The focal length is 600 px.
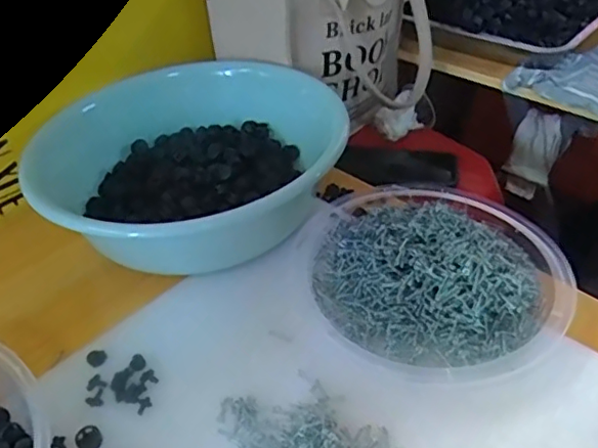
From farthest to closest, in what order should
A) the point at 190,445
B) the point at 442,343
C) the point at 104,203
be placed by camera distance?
the point at 104,203
the point at 442,343
the point at 190,445

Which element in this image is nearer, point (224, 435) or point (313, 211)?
point (224, 435)

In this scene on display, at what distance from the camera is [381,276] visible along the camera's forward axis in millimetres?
518

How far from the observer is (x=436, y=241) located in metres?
0.53

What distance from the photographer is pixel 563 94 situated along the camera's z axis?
685 mm

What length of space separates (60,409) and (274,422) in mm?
170

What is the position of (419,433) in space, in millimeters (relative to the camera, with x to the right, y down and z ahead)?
(87, 152, 431)

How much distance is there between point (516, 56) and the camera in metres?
0.74

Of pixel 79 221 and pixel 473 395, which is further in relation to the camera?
pixel 79 221

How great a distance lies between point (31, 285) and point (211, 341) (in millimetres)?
322

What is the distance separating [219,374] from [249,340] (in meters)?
0.04

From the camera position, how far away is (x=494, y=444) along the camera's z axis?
0.42 metres

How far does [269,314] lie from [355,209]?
6.46 inches

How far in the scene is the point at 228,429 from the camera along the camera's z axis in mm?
441

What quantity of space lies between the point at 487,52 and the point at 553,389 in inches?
18.24

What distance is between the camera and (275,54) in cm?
68.7

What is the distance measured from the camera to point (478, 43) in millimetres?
754

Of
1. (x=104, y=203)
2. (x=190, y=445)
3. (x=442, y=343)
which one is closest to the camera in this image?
(x=190, y=445)

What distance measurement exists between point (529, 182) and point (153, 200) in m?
0.57

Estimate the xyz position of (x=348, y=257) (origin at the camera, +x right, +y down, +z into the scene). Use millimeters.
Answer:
(45, 30, 544)

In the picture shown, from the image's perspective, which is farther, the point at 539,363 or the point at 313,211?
the point at 313,211

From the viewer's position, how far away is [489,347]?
18.58 inches

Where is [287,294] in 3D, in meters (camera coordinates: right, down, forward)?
(-0.011, 0.064, 0.540)
